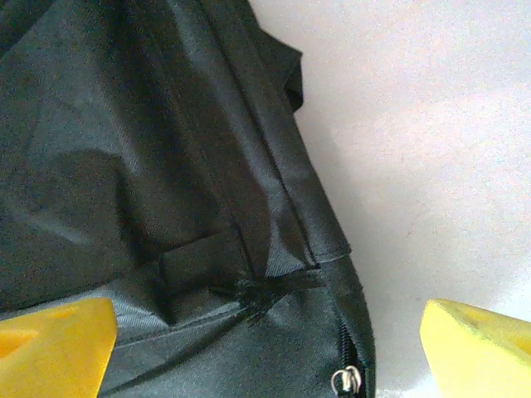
<question>Someone wants to drag the zipper at <349, 381> to the bag at <163, 194>. Do they drag it right or left in the picture?</question>
<answer>Left</answer>
<question>in the picture, is the bag at <163, 194> down or up relative to the zipper at <349, 381>?</question>
<answer>Up</answer>
<question>In the direction the gripper is pointing, would moving 200 mm take the fingertips beyond the bag at <163, 194>?</question>
<answer>Yes</answer>
